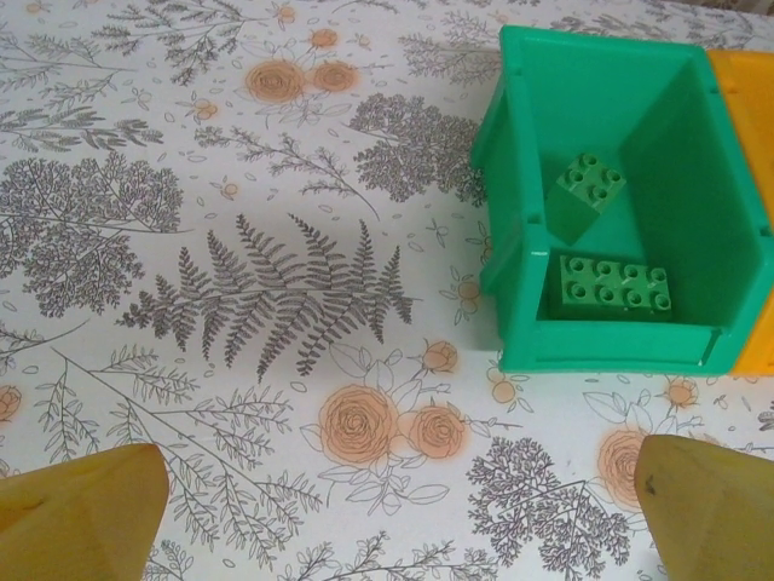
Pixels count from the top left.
Query: With the gripper at the image centre, which of its sides is less likely to bump the green lego at (593, 289), right or left?
Result: Left
Query: Which side of the small green brick at (587, 188) do I nudge, right or left, so it ends up closer to the middle of the image?
Result: Right
